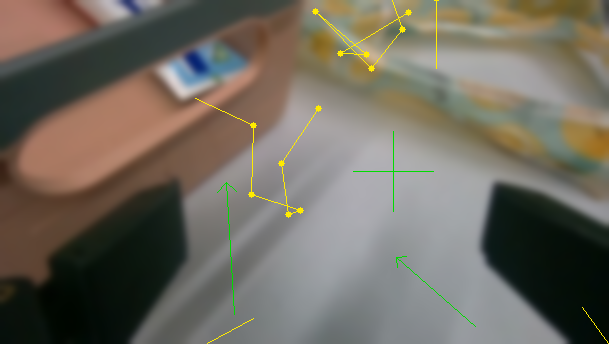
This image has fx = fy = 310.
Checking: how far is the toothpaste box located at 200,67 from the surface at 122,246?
14.3 cm
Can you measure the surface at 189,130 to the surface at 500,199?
10.5 cm
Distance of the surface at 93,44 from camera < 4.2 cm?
No
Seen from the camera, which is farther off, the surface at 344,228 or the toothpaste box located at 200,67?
The toothpaste box located at 200,67
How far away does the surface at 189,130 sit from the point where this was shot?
11.8 cm
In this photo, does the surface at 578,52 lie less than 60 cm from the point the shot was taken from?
Yes
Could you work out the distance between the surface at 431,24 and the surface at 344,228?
19.5 cm
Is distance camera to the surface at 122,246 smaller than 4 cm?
No
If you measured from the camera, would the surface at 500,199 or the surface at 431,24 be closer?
The surface at 500,199
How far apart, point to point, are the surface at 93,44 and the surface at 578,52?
36.2 cm
